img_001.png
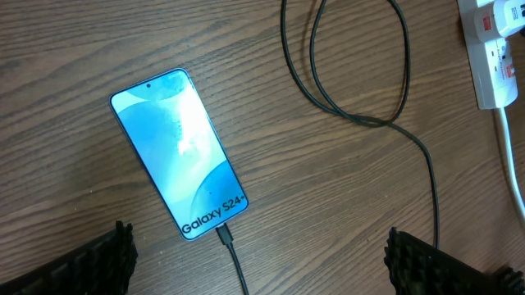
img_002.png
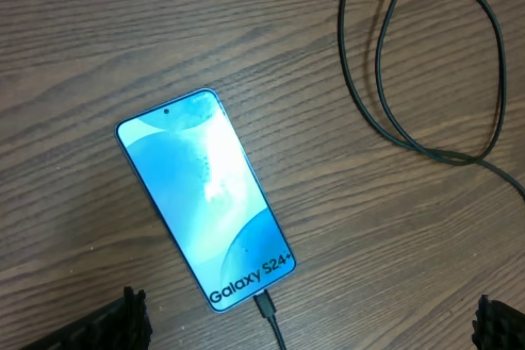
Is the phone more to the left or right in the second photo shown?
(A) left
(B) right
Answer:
A
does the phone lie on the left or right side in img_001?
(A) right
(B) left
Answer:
B
